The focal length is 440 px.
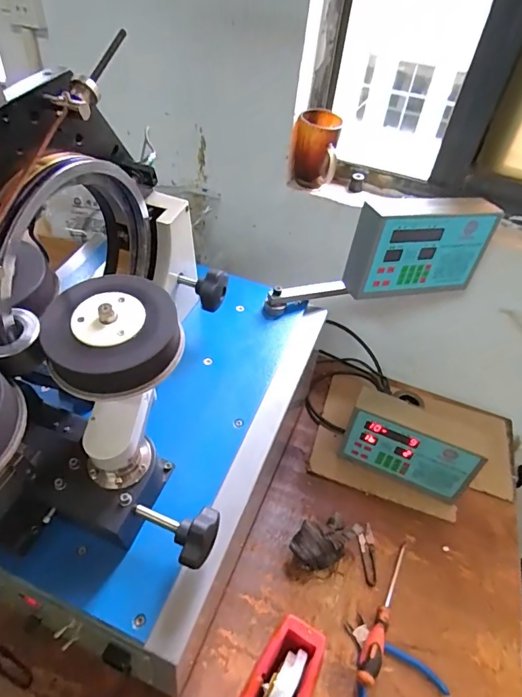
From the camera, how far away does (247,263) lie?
968 mm

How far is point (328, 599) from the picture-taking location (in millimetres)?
672

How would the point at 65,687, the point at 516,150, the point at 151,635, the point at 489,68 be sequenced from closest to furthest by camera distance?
the point at 151,635 < the point at 65,687 < the point at 489,68 < the point at 516,150

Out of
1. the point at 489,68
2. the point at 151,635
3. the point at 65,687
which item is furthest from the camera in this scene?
the point at 489,68

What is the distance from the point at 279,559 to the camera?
2.314 ft

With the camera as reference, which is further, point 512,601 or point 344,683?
point 512,601

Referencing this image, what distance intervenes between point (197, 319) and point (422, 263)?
0.38 m

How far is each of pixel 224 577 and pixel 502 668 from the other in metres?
0.42

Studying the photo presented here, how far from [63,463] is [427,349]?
2.401 feet

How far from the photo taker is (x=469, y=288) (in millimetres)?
828

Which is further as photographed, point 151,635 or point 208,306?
point 208,306

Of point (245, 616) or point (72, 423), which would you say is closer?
point (72, 423)

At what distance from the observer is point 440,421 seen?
794 millimetres

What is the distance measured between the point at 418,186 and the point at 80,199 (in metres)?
0.68

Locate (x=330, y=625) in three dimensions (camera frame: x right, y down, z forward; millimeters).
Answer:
(103, 411, 645)

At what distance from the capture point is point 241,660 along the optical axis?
0.60 metres

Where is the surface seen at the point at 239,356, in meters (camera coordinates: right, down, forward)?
(-0.035, 0.014, 0.697)

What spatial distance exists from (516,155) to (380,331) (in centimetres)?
39.6

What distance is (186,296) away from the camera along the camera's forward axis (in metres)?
0.69

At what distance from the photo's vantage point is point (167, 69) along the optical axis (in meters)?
0.93

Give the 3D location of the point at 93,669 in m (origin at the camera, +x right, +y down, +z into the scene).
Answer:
(-0.226, 0.433, 0.588)

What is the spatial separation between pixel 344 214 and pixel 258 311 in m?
0.28

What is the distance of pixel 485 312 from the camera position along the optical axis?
0.84 meters
